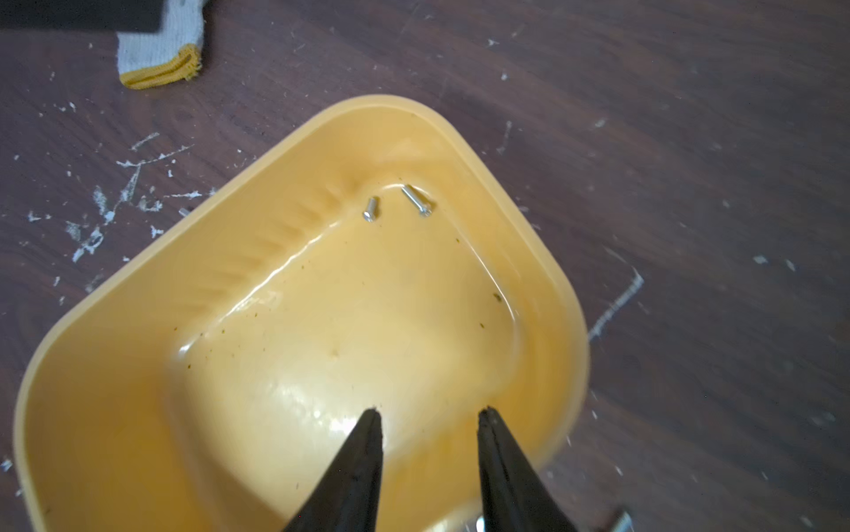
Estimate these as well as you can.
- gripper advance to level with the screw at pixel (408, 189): 5.1 in
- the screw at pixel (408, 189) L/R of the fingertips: left
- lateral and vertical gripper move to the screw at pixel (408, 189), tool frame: 0.5 in left, then 1.6 in up
